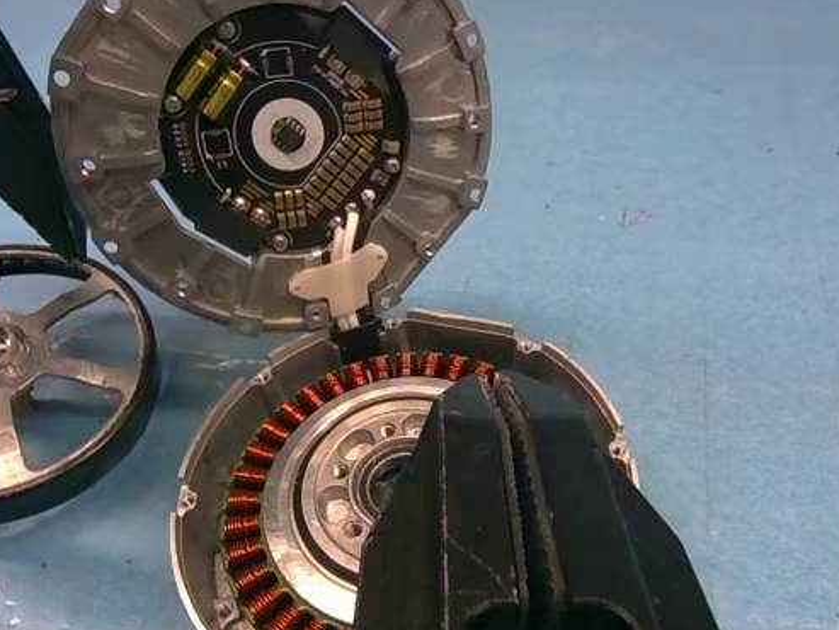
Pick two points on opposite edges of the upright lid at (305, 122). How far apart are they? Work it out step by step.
Actual size ~ 9.3 cm
Edge pixels: (55, 122), (489, 122)
Size in the image = 489 - 55 = 434 px
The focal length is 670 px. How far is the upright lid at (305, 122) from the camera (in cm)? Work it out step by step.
Depth = focal length * actual size / size in the image = 670 * 9.3 / 434 = 14.4 cm
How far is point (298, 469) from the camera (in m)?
0.154
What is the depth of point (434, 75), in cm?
15.1
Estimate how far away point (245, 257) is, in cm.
16.0
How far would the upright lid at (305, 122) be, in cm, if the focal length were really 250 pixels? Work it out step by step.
Depth = focal length * actual size / size in the image = 250 * 9.3 / 434 = 5.4 cm
